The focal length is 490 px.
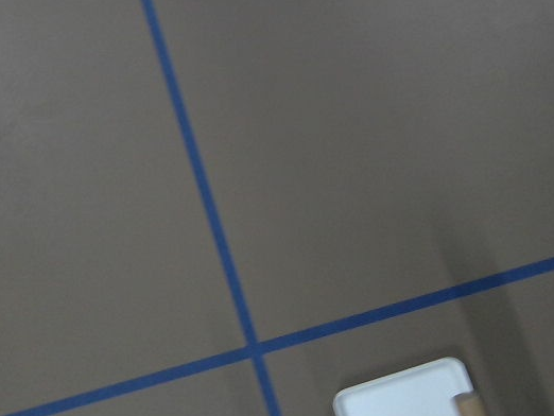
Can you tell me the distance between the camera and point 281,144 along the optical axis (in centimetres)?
45.3

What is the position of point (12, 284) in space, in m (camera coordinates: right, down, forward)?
(-0.247, 0.072, 0.456)

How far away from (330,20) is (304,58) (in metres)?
0.045

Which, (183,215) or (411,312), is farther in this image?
(183,215)

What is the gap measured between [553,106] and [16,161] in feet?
1.639

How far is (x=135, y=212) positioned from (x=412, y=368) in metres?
0.280

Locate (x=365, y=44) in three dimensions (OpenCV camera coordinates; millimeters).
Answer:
(83, -153, 461)

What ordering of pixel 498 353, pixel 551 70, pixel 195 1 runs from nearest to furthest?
pixel 498 353
pixel 551 70
pixel 195 1

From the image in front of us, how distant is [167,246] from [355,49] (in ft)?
0.827

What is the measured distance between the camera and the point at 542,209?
0.426 meters

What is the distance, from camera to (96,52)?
1.584 ft

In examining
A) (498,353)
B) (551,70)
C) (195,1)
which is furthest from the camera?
(195,1)

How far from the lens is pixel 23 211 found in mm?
466

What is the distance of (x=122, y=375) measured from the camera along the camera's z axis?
1.428 feet

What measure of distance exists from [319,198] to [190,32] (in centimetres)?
20.6

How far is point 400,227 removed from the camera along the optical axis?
1.421 ft

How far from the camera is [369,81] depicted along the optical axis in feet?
1.494

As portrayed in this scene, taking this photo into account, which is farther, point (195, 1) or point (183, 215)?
point (195, 1)

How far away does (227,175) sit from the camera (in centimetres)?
45.3

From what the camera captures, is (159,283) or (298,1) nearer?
(159,283)

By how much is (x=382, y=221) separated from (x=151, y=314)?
0.222 meters

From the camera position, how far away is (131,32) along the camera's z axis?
483 millimetres

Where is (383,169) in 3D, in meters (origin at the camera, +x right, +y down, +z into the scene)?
(0.095, -0.035, 0.442)
